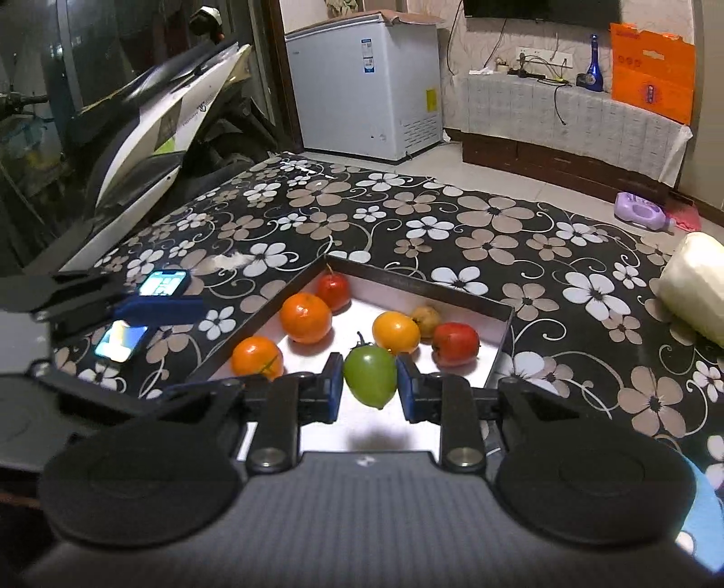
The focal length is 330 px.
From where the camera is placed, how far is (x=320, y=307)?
0.262 meters

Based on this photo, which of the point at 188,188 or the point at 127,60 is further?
the point at 127,60

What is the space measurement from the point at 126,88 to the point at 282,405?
122.2 centimetres

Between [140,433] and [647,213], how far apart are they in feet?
5.404

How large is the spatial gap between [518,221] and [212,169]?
110.1cm

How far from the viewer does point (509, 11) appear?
1.314 meters

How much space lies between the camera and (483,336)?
0.246m

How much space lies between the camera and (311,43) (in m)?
1.644

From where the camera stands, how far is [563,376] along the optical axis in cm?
21.4

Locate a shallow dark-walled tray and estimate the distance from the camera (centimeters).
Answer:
[421, 286], 26.2 centimeters

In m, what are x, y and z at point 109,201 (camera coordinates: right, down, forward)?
(-0.823, -0.247, 0.821)

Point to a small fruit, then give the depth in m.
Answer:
(370, 376), 0.133 m

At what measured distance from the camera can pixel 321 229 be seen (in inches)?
16.82

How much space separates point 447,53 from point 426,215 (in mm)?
1953

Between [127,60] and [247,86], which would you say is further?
[127,60]

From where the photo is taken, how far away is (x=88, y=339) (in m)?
0.306

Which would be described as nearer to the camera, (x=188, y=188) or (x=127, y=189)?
(x=127, y=189)

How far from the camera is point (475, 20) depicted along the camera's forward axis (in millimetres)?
1504

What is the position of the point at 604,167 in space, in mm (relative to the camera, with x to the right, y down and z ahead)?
(1109, -520, 1221)
